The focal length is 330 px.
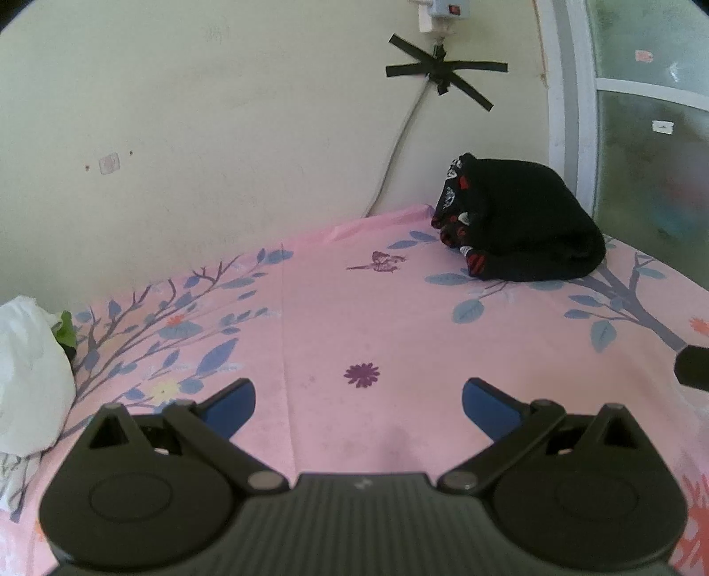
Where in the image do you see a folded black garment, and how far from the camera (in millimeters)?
(523, 221), 327 millimeters

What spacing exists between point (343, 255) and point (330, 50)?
0.992 ft

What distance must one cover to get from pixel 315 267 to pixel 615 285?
0.37 meters

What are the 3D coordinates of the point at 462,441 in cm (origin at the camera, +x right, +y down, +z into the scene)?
(6.0, 8.1, 17.6)

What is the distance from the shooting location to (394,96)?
420 millimetres

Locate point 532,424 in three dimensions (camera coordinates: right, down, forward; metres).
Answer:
(0.048, 0.033, 0.077)

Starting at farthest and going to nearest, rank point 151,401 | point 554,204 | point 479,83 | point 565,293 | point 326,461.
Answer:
1. point 479,83
2. point 554,204
3. point 565,293
4. point 151,401
5. point 326,461

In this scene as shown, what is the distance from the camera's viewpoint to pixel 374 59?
38.2cm

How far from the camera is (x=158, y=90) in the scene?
316mm

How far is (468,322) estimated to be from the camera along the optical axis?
26.7 centimetres

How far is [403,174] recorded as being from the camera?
0.49 meters

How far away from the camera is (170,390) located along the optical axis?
9.84 inches

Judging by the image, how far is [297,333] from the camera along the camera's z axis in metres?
0.30

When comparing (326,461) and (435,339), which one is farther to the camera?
(435,339)

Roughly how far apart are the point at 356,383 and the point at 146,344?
0.26 m

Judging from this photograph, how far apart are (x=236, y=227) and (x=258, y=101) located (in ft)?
0.62

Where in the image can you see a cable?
(397, 146)

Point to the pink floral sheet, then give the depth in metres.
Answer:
(354,310), 0.319 metres

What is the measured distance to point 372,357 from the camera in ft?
0.84

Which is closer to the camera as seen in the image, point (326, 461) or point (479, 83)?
point (326, 461)
